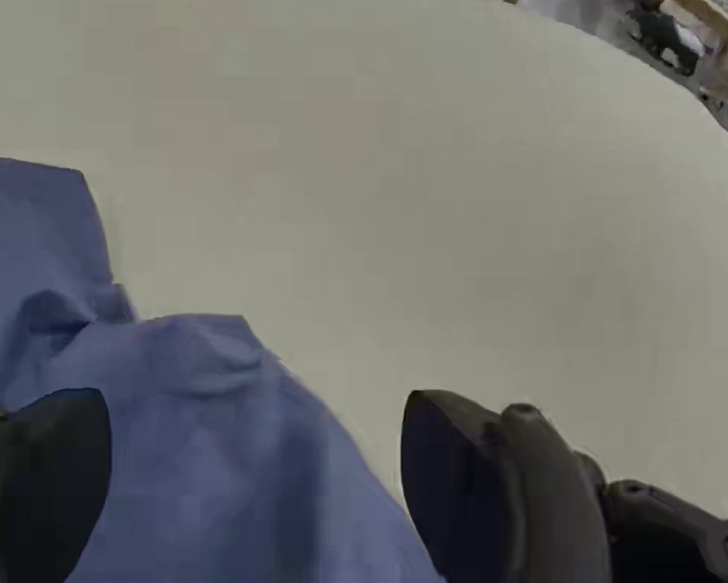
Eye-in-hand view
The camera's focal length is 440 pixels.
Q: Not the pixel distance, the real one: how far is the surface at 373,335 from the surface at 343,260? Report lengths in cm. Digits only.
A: 4.6
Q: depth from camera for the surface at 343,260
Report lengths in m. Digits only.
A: 0.238
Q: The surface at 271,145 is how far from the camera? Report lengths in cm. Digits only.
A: 27.0
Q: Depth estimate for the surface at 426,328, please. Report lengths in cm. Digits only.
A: 23.1
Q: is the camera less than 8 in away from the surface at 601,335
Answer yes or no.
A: No.
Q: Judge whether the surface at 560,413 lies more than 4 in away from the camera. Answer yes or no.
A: Yes.
